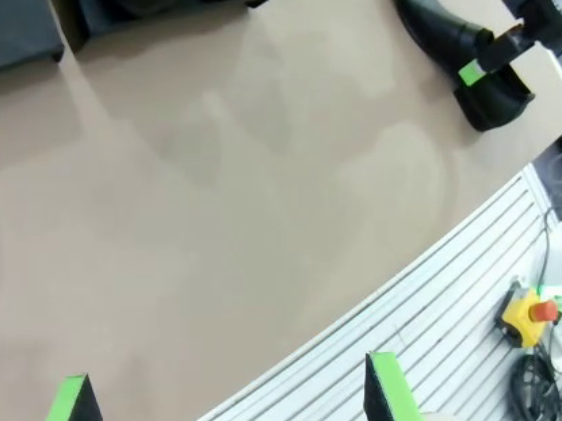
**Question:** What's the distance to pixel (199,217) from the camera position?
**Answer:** 464mm

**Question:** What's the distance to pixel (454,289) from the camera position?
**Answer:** 776mm

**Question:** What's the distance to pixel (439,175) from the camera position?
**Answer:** 627mm

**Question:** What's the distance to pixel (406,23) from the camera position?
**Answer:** 676mm

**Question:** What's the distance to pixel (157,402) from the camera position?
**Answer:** 401mm

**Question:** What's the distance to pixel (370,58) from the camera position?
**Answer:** 625mm

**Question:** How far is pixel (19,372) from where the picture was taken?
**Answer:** 355mm

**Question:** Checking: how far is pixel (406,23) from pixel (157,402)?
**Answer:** 600mm

